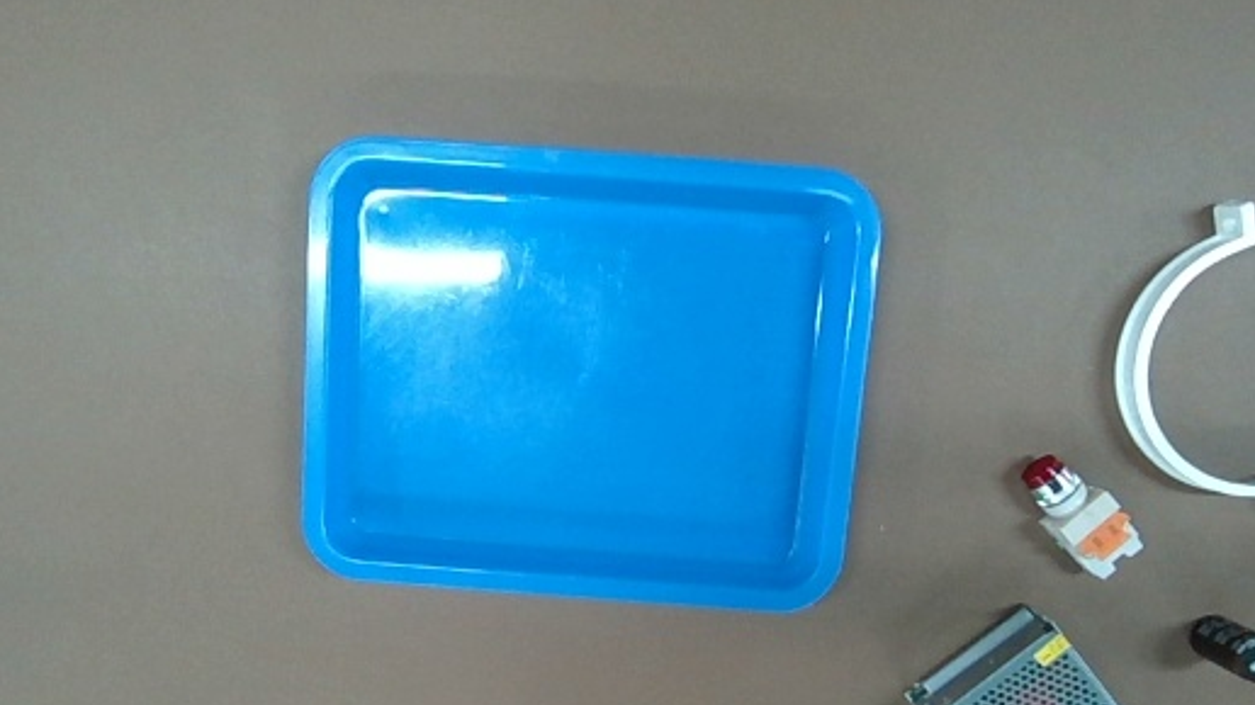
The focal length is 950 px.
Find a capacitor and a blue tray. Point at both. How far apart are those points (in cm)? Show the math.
Capacitor: at (1251, 655), depth: about 56.3 cm
Blue tray: at (587, 363), depth: about 58.9 cm
Offset in the image plane: about 43.8 cm
Depth offset = 58.9 - 56.3 = 2.6 cm
Distance = sqrt(offset in the image plane^2 + depth offset^2) = sqrt(43.8^2 + 2.6^2) = 43.9 cm
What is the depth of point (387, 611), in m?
0.620
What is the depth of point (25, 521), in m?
0.612
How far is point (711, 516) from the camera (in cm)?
60.5
